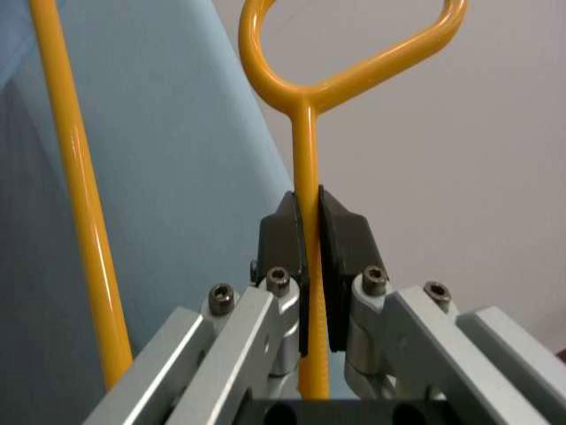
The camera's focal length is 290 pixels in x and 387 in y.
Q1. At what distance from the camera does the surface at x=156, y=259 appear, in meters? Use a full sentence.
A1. The camera is separated from the surface at x=156, y=259 by 0.552 meters.

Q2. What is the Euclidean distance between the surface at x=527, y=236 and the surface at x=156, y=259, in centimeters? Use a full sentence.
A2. The surface at x=527, y=236 and the surface at x=156, y=259 sit about 73.7 centimeters from each other.

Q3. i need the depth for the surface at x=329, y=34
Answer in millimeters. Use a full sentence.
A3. The range from the camera to the surface at x=329, y=34 is 609 millimeters.

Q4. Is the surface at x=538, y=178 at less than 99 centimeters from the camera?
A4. Yes.

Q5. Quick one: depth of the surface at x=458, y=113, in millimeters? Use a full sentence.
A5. Seen from the camera, the surface at x=458, y=113 lies at a depth of 585 millimeters.

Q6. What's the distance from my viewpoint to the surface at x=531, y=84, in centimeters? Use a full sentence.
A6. The estimated depth of the surface at x=531, y=84 from the camera is 56.2 centimeters.

